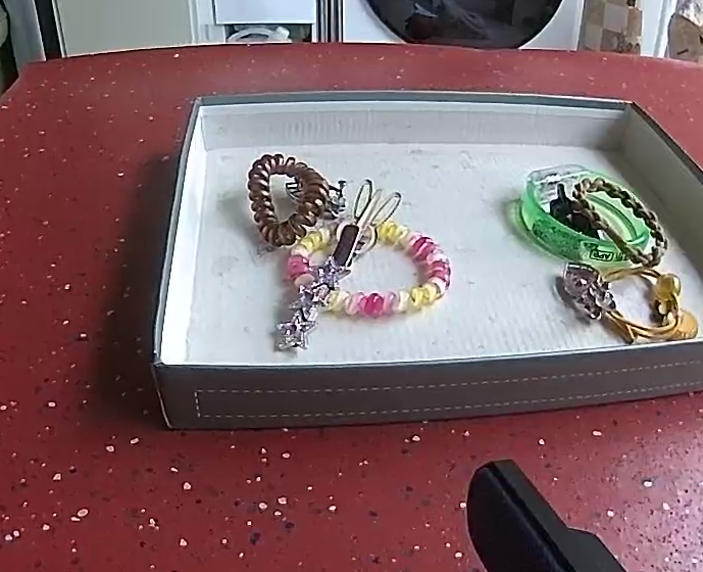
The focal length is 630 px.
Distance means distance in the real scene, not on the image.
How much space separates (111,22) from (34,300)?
930mm

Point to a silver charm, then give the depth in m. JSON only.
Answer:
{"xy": [586, 290], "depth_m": 0.280}

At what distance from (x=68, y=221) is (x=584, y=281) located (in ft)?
0.883

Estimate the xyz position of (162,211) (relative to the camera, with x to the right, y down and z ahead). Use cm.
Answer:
(-10.1, -4.0, 32.7)

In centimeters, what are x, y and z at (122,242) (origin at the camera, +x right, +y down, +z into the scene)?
(-11.5, -2.2, 30.5)

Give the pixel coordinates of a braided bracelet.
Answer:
(622, 212)

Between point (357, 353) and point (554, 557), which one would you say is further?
point (357, 353)

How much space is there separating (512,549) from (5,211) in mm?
334

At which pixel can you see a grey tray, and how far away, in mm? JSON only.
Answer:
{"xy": [485, 391], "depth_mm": 222}

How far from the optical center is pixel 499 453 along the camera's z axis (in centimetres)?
22.4

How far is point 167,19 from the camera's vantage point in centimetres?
102.4

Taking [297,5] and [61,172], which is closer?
[61,172]

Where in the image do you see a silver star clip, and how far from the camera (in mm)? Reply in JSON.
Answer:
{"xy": [306, 304], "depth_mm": 259}

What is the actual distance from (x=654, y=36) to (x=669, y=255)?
1500mm

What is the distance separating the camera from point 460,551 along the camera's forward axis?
0.194m

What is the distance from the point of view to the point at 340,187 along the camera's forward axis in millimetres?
313

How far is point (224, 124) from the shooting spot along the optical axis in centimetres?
36.3

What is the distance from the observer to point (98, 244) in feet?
0.991

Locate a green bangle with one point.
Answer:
(552, 230)

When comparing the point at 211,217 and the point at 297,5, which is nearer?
the point at 211,217

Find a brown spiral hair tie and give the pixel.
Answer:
(286, 197)

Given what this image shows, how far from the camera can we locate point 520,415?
0.781ft

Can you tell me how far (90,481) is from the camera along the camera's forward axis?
201 mm
